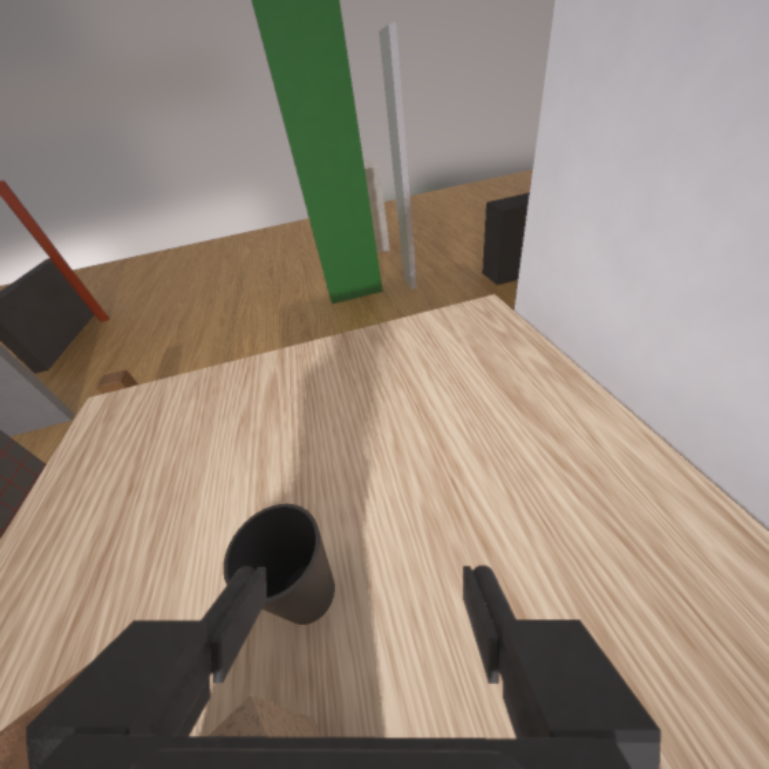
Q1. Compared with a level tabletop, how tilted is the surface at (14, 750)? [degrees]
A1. 52

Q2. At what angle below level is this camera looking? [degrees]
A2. 41

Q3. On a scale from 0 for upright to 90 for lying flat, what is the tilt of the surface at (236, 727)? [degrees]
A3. 90

